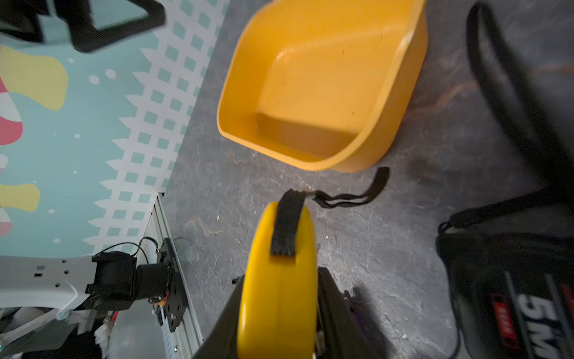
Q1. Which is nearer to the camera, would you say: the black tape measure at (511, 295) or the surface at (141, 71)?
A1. The black tape measure at (511, 295).

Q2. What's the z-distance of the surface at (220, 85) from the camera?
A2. 0.482 meters.

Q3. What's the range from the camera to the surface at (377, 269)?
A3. 0.166 meters.

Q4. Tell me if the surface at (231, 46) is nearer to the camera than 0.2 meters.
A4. No.

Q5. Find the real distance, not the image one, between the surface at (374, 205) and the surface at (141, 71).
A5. 0.647 meters.

